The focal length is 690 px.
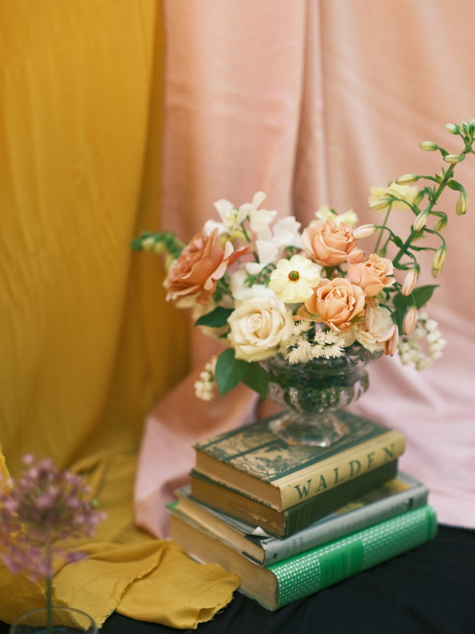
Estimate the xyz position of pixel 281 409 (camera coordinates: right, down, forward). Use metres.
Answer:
(0.08, 0.17, 1.32)

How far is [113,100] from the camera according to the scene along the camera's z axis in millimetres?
1178

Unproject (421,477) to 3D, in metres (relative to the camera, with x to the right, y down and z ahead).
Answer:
(0.33, 0.29, 1.25)

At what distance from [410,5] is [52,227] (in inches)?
29.3

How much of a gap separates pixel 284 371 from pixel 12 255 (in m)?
0.50

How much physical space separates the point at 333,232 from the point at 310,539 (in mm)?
426

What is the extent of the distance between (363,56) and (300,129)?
0.18 m

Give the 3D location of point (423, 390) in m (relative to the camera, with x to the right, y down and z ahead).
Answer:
(0.36, 0.14, 1.33)

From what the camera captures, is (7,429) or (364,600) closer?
(364,600)

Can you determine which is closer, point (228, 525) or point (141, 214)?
point (228, 525)

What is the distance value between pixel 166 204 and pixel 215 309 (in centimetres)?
35

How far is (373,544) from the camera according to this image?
1.02 metres

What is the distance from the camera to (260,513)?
3.18 ft

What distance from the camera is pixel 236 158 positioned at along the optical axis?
124 cm

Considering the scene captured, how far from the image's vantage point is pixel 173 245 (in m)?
1.13

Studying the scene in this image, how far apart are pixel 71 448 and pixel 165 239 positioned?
0.43 m

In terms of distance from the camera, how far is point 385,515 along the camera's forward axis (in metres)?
1.05

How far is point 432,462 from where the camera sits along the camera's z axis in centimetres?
126

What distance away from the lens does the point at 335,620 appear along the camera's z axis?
915mm

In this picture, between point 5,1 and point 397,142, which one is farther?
point 397,142

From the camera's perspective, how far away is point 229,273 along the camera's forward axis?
1.19 m
